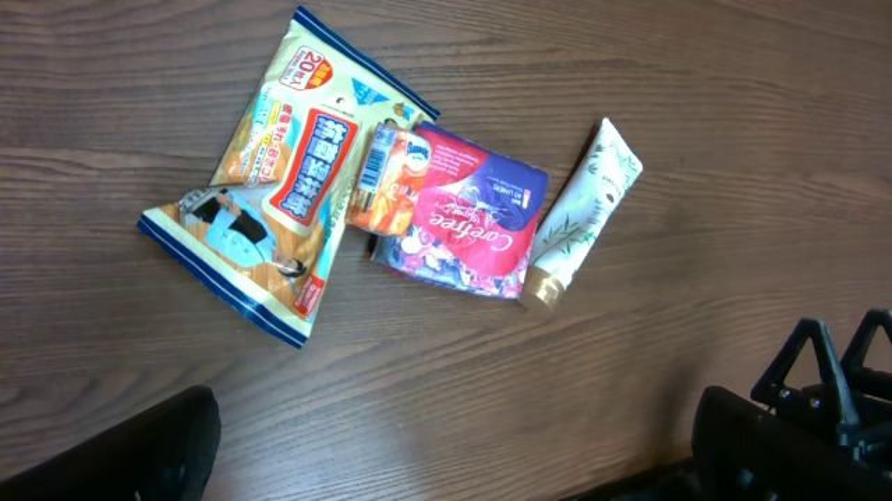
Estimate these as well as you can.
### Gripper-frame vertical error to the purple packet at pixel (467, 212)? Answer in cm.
down by 6.1 centimetres

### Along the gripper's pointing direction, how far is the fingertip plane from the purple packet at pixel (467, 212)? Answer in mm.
274 millimetres

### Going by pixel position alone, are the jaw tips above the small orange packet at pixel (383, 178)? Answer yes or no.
no

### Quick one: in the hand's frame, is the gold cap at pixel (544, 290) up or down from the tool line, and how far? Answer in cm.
down by 14.3 centimetres

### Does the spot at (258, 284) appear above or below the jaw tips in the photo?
above

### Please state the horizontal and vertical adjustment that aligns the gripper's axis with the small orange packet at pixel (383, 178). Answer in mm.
left by 44 millimetres / down by 20 millimetres

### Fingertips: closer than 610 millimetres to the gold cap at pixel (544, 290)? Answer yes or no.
yes

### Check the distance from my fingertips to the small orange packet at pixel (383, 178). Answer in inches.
9.3 inches

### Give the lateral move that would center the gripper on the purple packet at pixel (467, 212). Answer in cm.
right by 1.6 centimetres

